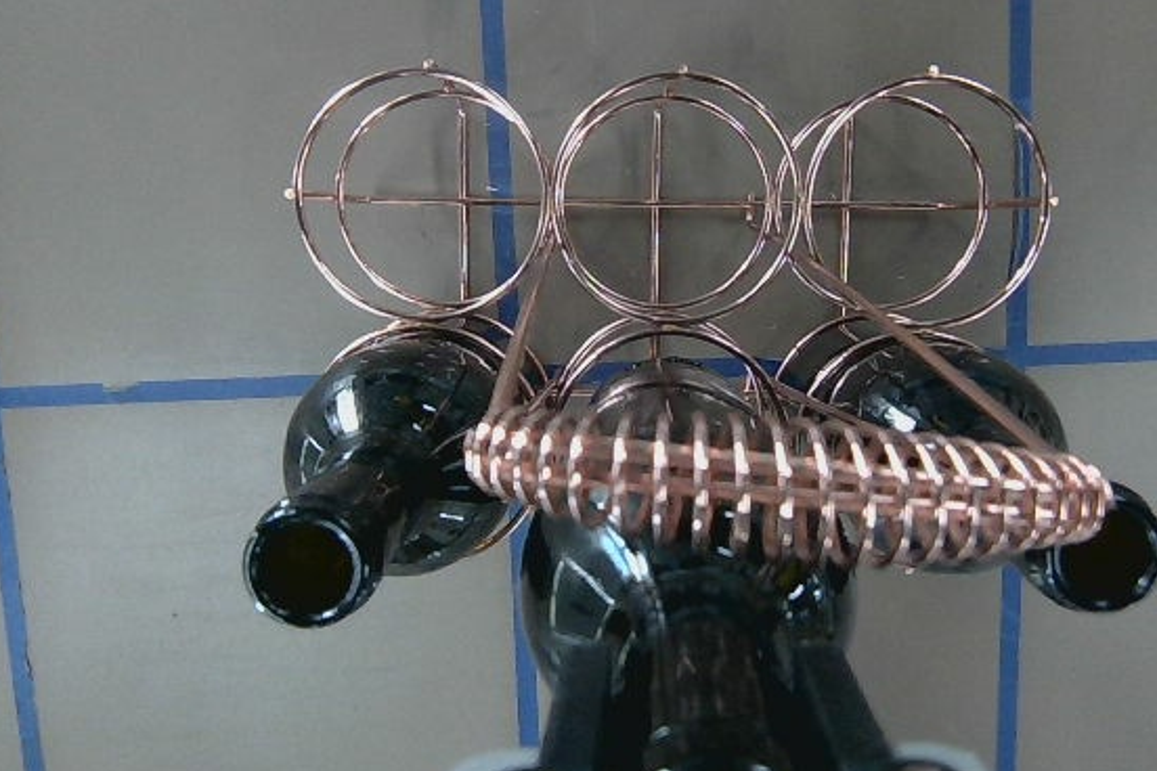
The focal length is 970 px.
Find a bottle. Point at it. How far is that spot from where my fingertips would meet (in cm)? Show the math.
Where the fingertips would meet: at (700, 703), depth: about 16.0 cm
Bottle: at (382, 501), depth: about 22.2 cm
Ahead = object depth - fingertip depth = 22.2 - 16.0 = 6.2 cm
Right of the fingertips: about -6.9 cm
Down from the fingertips: about -2.3 cm
Total distance = sqrt(ahead^2 + right^2 + down^2) = sqrt(6.2^2 + (-6.9)^2 + (-2.3)^2) = 9.6 cm
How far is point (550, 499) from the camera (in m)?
0.133
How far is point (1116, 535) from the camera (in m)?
0.208
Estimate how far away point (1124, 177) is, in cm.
44.6
